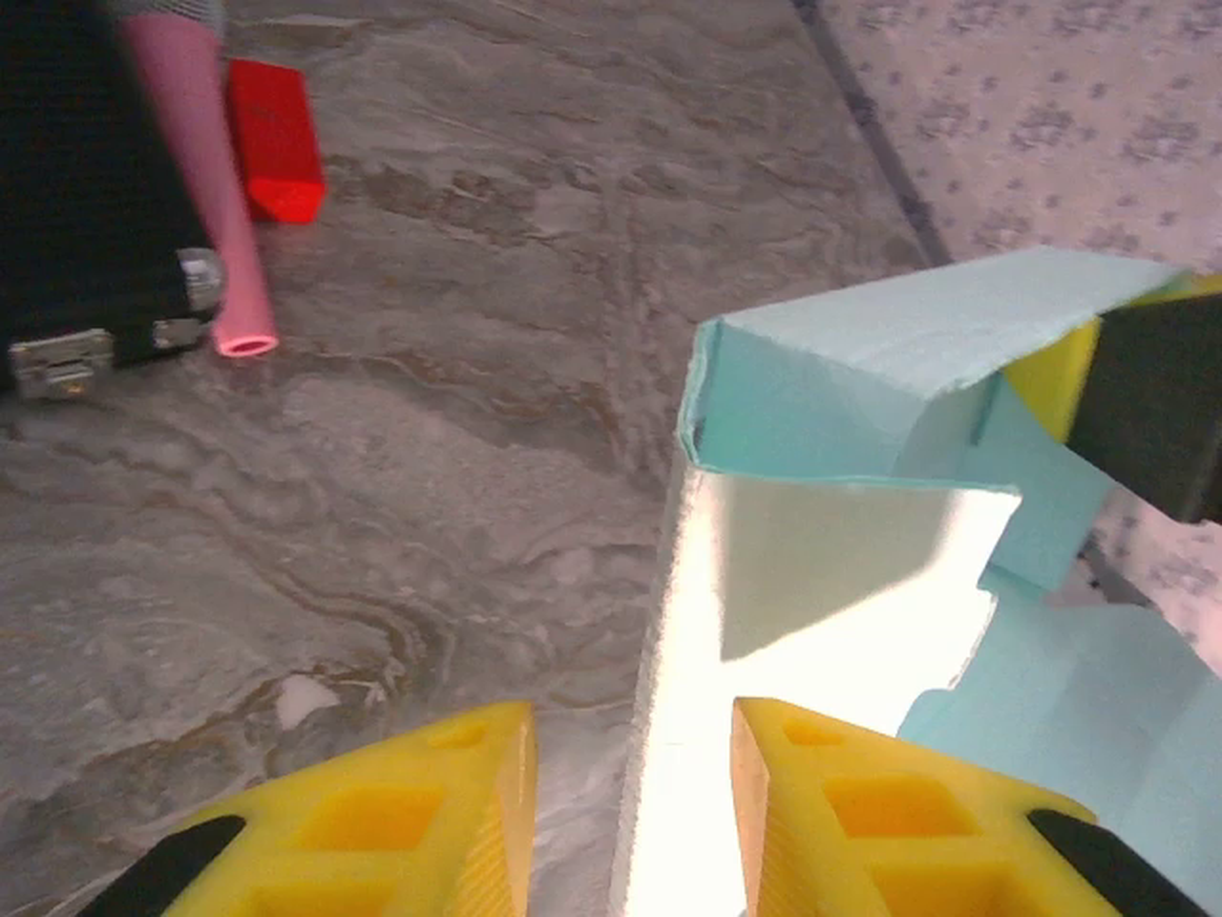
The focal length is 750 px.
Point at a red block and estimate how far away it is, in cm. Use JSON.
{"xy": [264, 96], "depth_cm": 31.5}
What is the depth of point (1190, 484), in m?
0.18
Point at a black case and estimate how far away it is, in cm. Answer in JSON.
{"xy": [111, 276], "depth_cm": 23.0}
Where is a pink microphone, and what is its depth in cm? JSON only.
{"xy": [172, 37], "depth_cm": 29.1}
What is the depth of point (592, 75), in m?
0.48
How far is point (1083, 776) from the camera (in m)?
0.20
